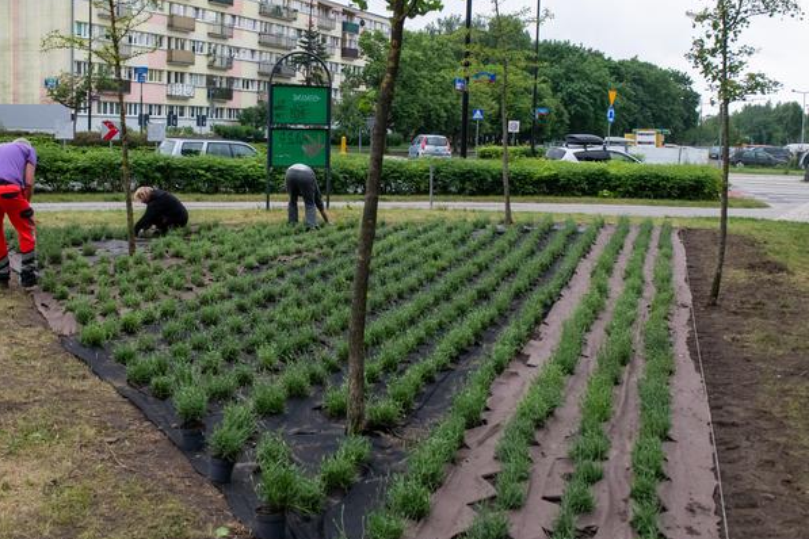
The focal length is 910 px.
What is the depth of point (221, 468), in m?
4.504
